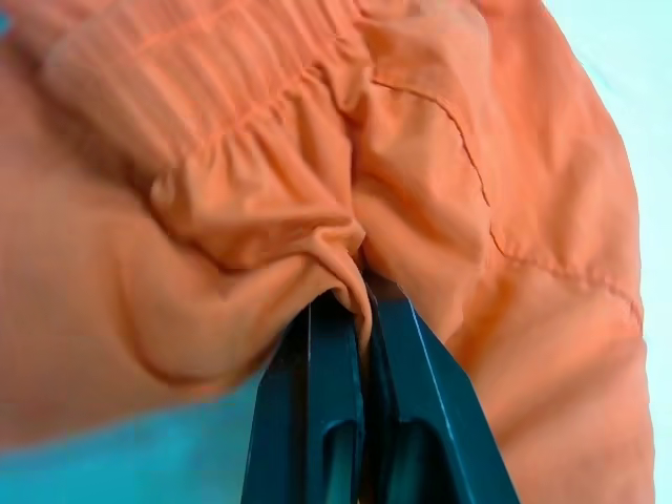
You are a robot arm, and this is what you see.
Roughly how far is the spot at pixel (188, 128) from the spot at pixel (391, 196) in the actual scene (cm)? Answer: 4 centimetres
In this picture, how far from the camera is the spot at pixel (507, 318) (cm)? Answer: 10 centimetres
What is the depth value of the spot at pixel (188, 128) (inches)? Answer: 3 inches
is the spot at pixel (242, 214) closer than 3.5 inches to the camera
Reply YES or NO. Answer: YES
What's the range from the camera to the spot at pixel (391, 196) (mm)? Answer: 85 millimetres
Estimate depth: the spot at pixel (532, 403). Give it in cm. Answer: 9 centimetres
